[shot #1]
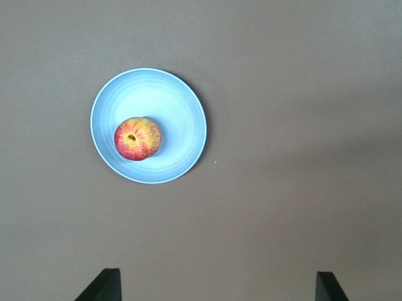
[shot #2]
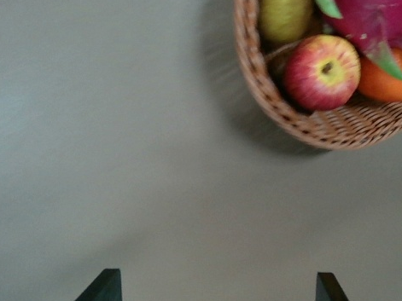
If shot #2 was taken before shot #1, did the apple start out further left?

no

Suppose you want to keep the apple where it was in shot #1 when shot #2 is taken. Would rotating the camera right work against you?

no

